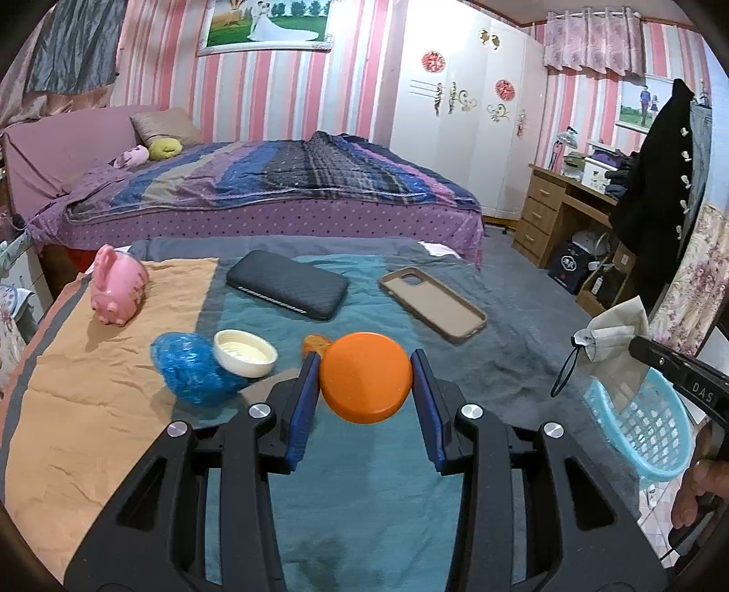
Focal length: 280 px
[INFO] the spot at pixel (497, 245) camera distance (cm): 211.9
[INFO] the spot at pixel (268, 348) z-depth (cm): 26.2
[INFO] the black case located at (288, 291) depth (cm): 33.3
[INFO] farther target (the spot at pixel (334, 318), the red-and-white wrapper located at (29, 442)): No red-and-white wrapper in view.
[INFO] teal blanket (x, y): (365, 478)
